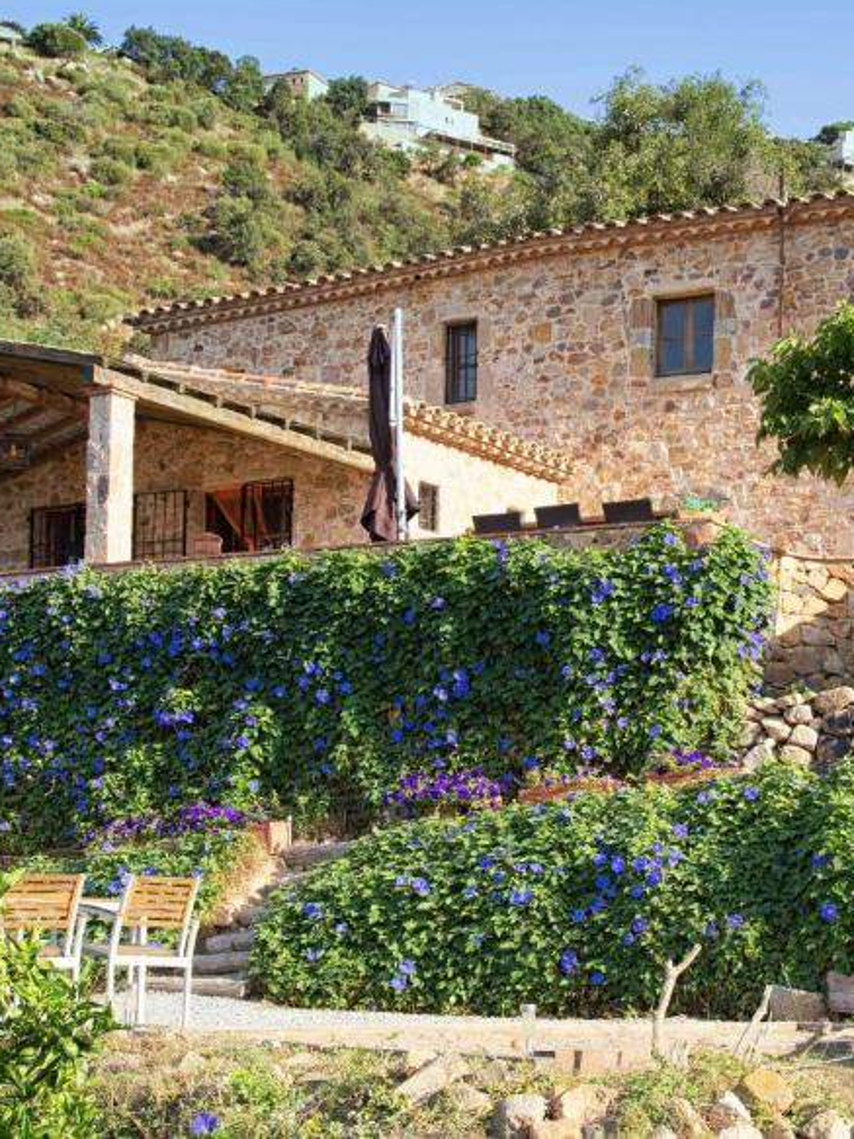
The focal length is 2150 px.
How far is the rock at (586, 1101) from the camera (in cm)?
839.1
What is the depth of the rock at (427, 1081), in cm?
875.8
